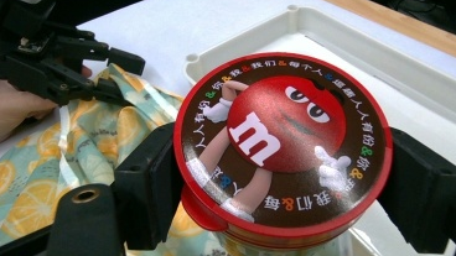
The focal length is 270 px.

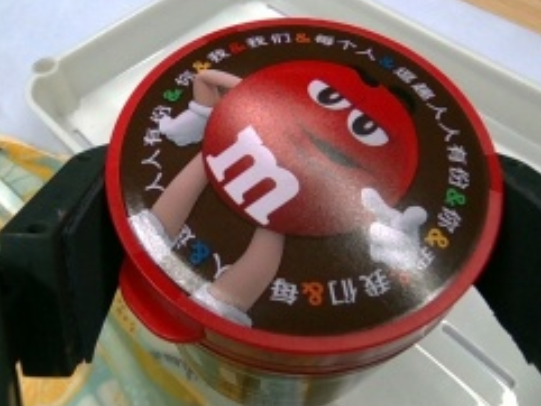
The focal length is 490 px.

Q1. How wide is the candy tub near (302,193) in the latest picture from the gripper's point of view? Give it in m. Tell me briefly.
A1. Maybe 0.07 meters.

